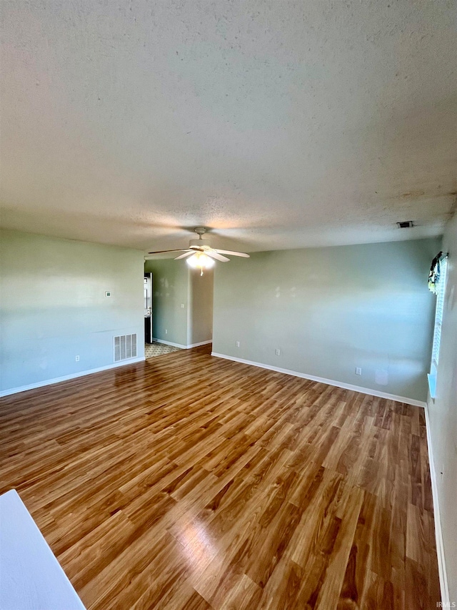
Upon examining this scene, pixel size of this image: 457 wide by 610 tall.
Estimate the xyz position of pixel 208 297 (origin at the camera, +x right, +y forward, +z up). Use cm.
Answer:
(-62, 740, 22)

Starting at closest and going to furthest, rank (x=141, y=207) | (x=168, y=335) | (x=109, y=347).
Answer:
(x=141, y=207)
(x=109, y=347)
(x=168, y=335)

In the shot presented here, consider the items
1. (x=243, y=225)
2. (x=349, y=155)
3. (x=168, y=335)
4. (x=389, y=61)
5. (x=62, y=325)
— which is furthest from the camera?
(x=168, y=335)

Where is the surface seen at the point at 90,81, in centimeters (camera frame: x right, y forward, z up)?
(-53, 91, 86)

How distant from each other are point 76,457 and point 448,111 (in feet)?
12.3

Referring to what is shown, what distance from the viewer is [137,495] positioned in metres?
2.00

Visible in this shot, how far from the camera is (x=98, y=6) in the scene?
26.1 inches

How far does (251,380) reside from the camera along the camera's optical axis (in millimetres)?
4656

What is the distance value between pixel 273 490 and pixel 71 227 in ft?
13.0

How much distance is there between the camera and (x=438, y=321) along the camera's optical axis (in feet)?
10.1

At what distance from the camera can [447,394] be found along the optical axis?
1901mm

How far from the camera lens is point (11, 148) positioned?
1375 millimetres

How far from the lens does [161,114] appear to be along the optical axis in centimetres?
109

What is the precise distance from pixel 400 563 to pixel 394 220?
2982 millimetres

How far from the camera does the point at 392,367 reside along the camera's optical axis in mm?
3871

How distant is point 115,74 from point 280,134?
30.2 inches

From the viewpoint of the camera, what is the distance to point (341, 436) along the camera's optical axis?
291 cm

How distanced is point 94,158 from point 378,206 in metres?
2.39

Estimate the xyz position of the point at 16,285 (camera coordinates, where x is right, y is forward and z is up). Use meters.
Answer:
(-3.33, 3.71, 0.30)

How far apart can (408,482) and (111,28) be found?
3.59m

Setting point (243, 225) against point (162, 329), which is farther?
point (162, 329)

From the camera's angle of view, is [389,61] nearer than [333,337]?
Yes

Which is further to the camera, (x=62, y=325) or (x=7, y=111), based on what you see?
(x=62, y=325)
